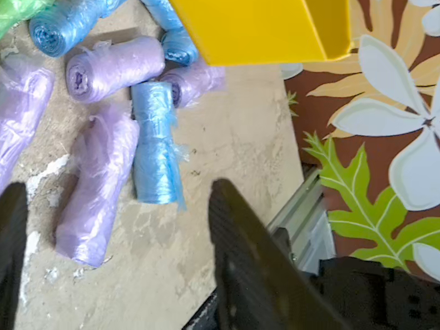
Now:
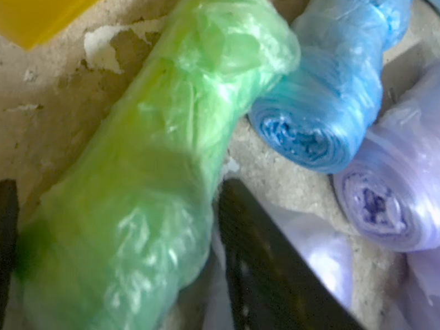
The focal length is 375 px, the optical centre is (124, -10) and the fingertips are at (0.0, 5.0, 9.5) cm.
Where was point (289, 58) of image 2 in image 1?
out of view
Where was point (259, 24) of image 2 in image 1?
out of view
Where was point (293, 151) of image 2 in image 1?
[46, 47]
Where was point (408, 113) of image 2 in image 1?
[104, 43]
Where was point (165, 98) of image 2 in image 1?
out of view
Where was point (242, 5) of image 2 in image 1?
out of view
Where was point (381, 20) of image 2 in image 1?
out of view
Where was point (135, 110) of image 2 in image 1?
out of view
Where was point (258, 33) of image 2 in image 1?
out of view
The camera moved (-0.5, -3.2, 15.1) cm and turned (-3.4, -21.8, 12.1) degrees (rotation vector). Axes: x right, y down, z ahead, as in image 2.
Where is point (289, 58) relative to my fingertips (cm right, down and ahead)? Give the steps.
Match in image 1: out of view, so can't triangulate
Depth by eye ≈ 12.6 cm
Right of the camera ≈ 5.6 cm
Down from the camera ≈ 2.1 cm
Offset = (right, down, depth) - fingertips = (5.6, 2.1, 12.6) - (0.0, 5.0, 9.5) = (5.6, -2.9, 3.1) cm
Is that point where the fingertips would close? no
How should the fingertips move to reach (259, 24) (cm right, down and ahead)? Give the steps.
Match in image 1: out of view, so can't triangulate
Depth by eye ≈ 12.3 cm
Right of the camera = (x - centre x) × depth / focal length = (259 - 124) × 12.3 / 375 = 4.4 cm
Down from the camera = (y - centre y) × depth / focal length = (24 - (-10)) × 12.3 / 375 = 1.1 cm
Offset = (right, down, depth) - fingertips = (4.4, 1.1, 12.3) - (0.0, 5.0, 9.5) = (4.4, -3.9, 2.8) cm
Is that point where the fingertips would close? no
